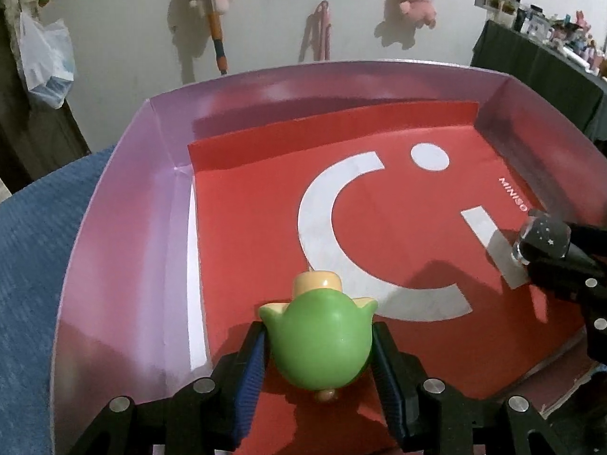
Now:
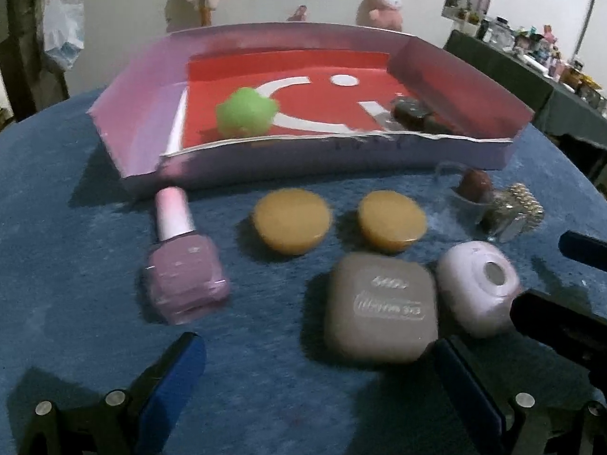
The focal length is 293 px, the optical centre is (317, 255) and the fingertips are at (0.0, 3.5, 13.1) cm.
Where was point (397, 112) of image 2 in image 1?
[528, 247]
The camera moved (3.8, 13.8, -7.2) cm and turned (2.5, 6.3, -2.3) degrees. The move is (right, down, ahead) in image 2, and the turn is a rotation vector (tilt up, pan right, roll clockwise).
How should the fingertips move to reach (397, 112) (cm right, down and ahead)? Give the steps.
In image 1: (528, 247)
Lens distortion: too large to triangulate
Depth ≈ 23.1 cm
Right of the camera ≈ 7.1 cm
Down from the camera ≈ -12.7 cm
Offset = (right, down, depth) - fingertips = (7.1, -12.7, 23.1) - (0.0, 3.5, 13.1) = (7.1, -16.2, 10.0) cm
Between the fingers? no
